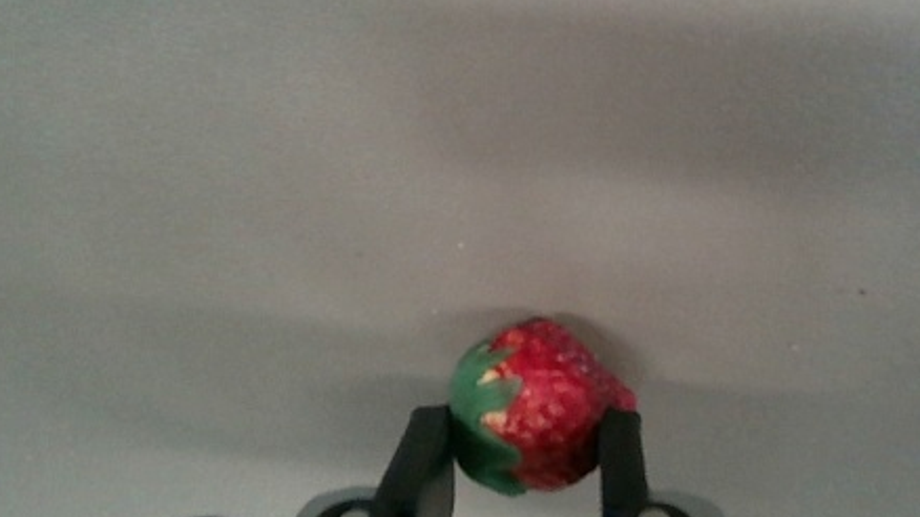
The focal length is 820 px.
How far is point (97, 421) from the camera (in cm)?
18.2
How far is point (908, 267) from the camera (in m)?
0.165
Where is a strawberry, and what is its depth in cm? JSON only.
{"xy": [532, 391], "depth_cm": 15.3}
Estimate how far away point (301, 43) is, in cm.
15.3
